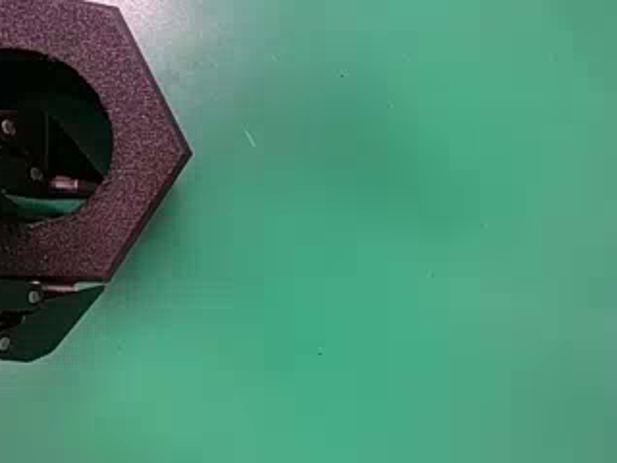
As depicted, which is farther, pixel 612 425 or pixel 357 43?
pixel 612 425

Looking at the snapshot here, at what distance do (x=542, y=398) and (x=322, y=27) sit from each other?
30.2 cm

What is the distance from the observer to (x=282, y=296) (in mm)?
217

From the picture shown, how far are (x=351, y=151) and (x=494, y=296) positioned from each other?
5.75 inches

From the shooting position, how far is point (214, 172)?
0.198m

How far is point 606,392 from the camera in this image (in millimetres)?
358

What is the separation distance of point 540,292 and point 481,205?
0.289ft

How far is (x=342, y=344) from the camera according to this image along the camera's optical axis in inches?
9.27

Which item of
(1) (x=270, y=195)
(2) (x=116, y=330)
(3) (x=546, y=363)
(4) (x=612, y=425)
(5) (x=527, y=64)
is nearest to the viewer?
(2) (x=116, y=330)

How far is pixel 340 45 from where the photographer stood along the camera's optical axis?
0.228m

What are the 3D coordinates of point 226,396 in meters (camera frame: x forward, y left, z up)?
(0.205, 0.041, -0.083)

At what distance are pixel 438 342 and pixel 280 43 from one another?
20.0 centimetres

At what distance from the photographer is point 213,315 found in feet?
0.656

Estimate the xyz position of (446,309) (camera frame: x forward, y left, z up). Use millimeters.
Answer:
(271, -87, -50)

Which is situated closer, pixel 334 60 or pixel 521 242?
pixel 334 60

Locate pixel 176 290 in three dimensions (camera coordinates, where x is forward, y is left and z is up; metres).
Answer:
(0.191, 0.062, -0.028)

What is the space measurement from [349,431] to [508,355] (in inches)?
5.23

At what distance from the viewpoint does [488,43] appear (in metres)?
0.279

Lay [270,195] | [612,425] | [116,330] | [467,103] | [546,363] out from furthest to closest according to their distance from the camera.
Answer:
[612,425] > [546,363] > [467,103] > [270,195] > [116,330]

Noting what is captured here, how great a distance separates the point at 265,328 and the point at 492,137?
19.5 cm

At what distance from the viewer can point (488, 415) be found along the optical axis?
0.294 m

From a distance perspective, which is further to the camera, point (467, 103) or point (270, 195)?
point (467, 103)

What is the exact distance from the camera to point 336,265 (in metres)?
0.232
